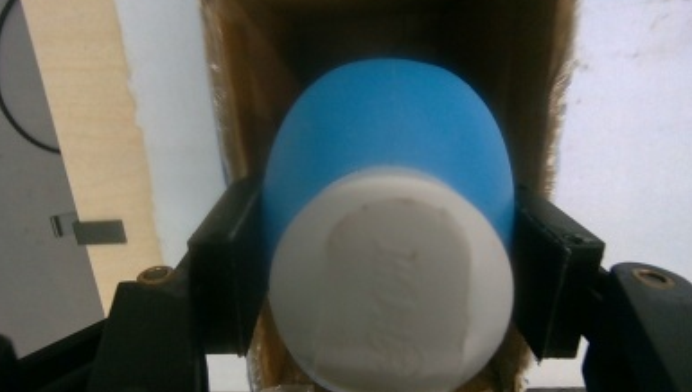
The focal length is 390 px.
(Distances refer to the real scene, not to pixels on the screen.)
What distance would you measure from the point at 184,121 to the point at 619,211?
32.6 centimetres

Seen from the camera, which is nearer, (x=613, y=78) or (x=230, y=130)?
(x=230, y=130)

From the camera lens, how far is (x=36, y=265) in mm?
1139

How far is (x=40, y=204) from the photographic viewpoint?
107.4 centimetres

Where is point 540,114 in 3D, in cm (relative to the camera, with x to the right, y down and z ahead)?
(5.9, -2.5, 12.0)

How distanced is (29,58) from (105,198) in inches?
37.13

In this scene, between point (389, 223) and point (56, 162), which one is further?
point (56, 162)

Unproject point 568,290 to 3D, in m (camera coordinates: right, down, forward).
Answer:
(0.042, 0.018, 0.074)

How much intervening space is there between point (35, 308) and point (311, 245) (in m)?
1.519

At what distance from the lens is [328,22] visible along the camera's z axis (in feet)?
0.799

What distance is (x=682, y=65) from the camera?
0.253 meters

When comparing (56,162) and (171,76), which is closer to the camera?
(171,76)

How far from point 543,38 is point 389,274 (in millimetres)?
94

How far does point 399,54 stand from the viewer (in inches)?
10.13

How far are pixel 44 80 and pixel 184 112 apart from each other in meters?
0.119

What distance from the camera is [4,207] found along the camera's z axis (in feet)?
3.563

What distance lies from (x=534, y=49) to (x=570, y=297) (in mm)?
83

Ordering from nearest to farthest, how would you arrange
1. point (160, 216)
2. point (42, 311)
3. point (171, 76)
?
point (171, 76) → point (160, 216) → point (42, 311)

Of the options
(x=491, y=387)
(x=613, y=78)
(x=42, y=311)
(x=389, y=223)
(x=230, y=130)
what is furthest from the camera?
(x=42, y=311)

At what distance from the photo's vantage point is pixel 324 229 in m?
0.067

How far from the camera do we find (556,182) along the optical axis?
0.279m

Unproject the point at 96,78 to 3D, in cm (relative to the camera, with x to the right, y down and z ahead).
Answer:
(-19.2, -9.1, 29.2)

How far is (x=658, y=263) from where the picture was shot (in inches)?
11.53
